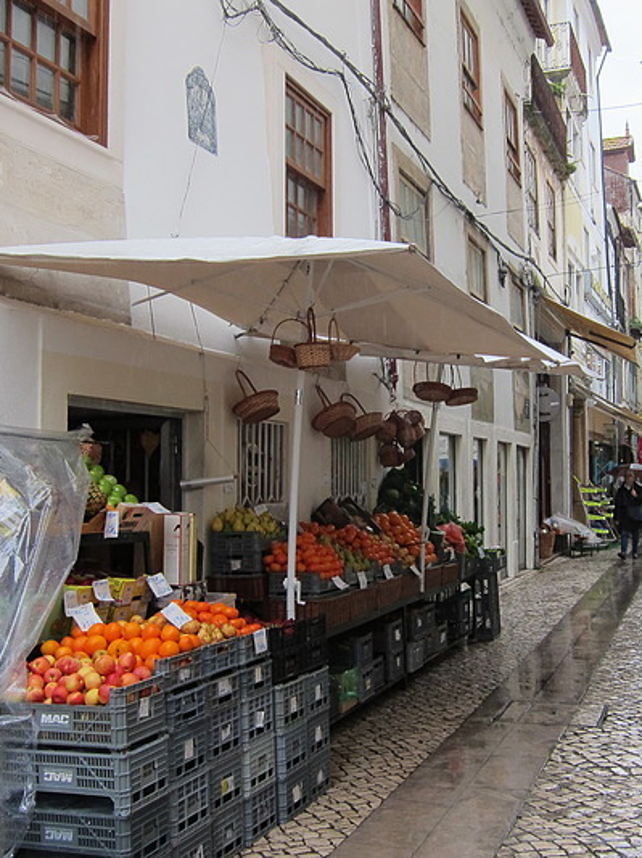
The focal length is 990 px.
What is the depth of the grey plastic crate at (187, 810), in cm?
458.6
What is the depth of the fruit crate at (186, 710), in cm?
461.3
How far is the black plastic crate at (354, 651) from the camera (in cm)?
743.0
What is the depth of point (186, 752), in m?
4.613
